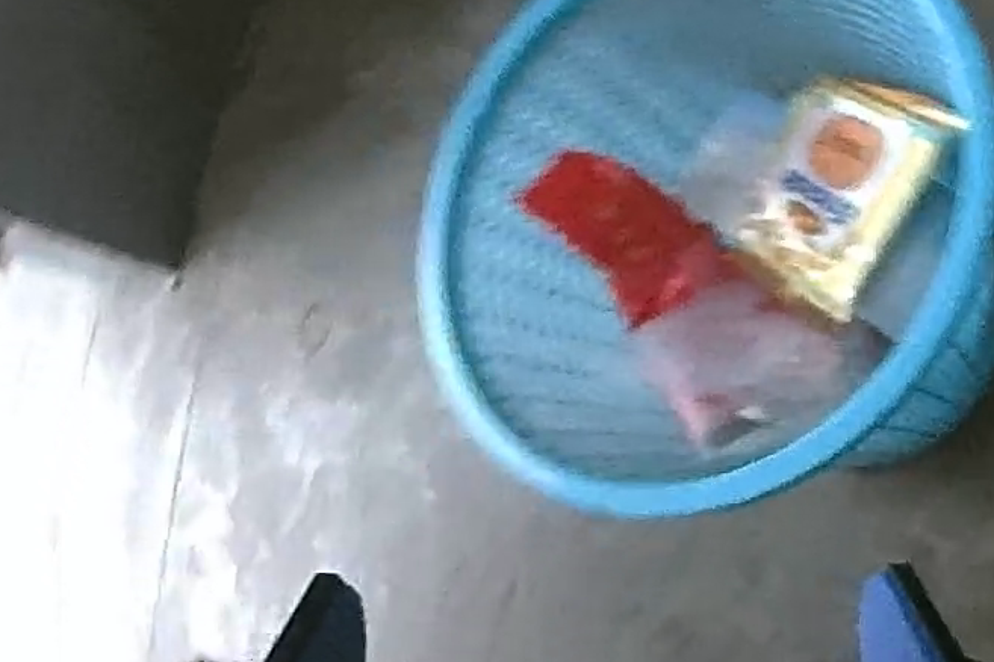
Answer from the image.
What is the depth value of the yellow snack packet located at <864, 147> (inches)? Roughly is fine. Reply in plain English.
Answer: Measured from the camera, the yellow snack packet located at <864, 147> is 15 in away.
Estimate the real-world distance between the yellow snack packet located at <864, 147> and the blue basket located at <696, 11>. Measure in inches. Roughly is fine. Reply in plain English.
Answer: From the yellow snack packet located at <864, 147> to the blue basket located at <696, 11> it is 4 in.
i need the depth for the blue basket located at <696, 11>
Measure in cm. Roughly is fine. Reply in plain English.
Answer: Relative to the camera, the blue basket located at <696, 11> sits at a depth of 42 cm.
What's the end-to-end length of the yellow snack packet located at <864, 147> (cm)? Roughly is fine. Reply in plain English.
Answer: At full length, the yellow snack packet located at <864, 147> measures close to 10 cm.
